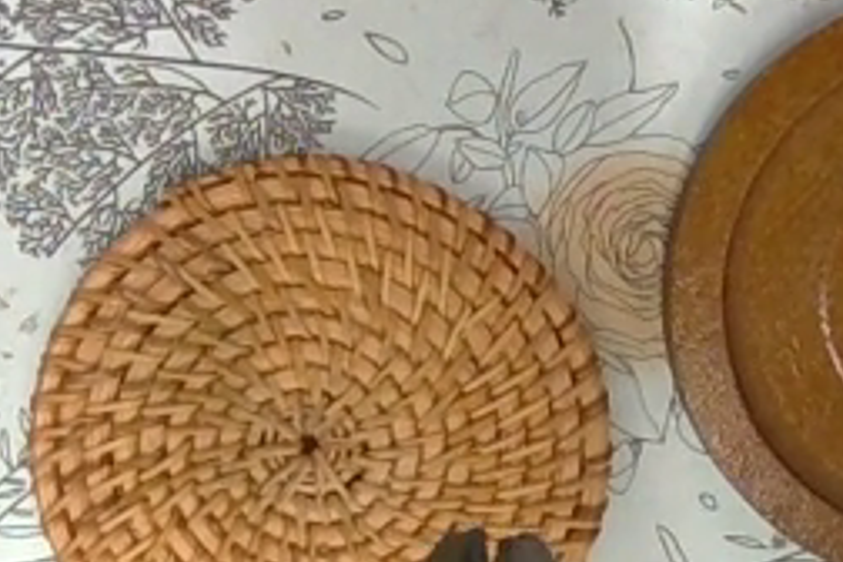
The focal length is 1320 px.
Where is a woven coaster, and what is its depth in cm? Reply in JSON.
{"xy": [319, 369], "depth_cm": 24.0}
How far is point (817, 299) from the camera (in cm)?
23.6
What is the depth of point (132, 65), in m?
0.238
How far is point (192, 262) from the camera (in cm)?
23.7
